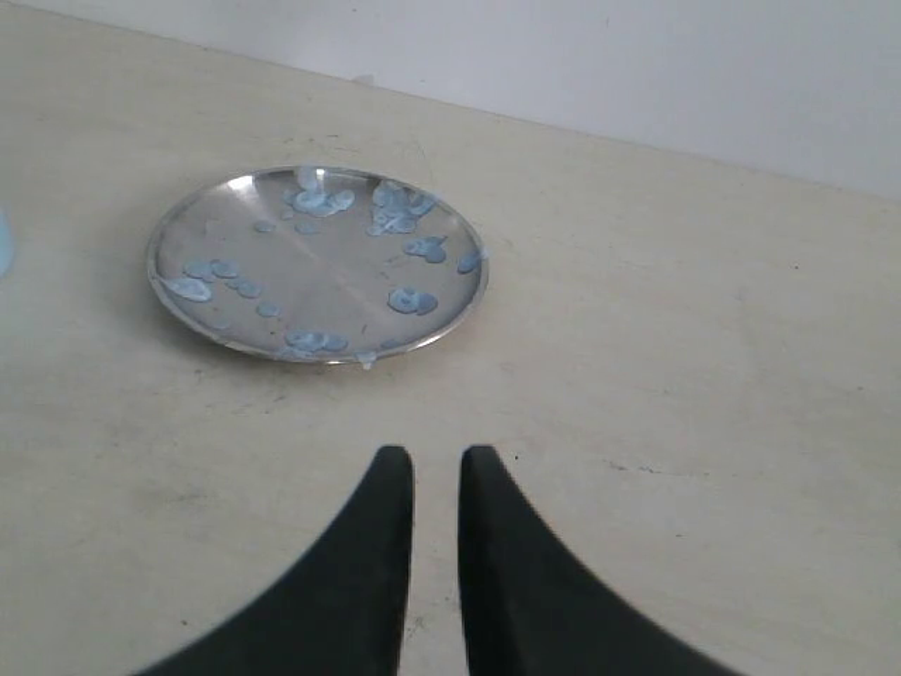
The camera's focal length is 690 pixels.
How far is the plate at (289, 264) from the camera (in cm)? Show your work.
Actual size: about 20.0 cm
Opposite edges: (149, 252), (487, 277)
Size in the image = sqrt((487 - 149)^2 + (277 - 252)^2) = 339 px
Distance = focal length * actual size / size in the image = 690 * 20.0 / 339 = 40.7 cm
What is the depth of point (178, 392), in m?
0.34
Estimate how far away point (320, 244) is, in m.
0.46
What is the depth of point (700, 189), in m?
0.60
